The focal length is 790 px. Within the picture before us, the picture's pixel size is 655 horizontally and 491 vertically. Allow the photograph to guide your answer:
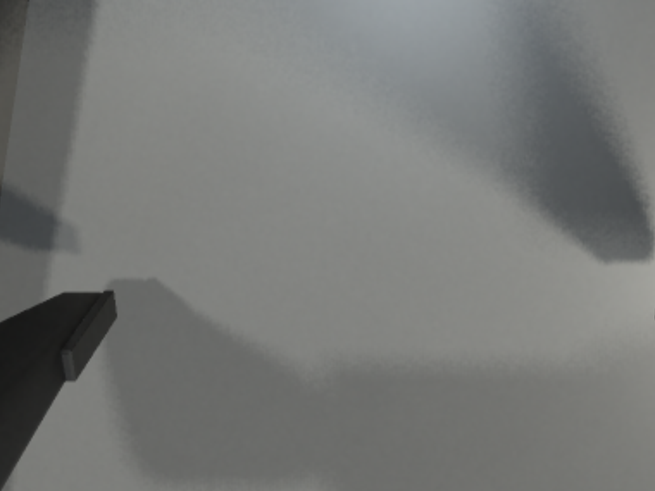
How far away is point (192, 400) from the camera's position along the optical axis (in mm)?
149

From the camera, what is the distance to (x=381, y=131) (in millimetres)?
124

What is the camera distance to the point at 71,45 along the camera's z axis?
4.83 inches

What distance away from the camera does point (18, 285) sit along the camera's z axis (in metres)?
0.14

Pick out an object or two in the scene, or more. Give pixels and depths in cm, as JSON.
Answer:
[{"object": "tray", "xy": [407, 169], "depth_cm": 12.6}]

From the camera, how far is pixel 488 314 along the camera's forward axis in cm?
13.6

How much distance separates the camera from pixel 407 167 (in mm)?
126

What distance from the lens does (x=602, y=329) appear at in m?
0.14

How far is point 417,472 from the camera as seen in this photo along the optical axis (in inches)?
5.97
